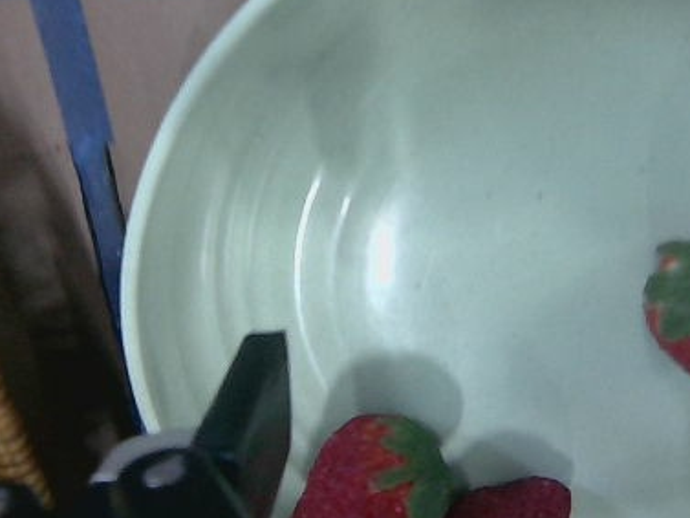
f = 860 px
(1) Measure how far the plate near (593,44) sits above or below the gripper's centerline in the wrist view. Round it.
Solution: Go 6cm up.
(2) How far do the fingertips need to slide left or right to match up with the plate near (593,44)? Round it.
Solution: From here, 2cm to the right.
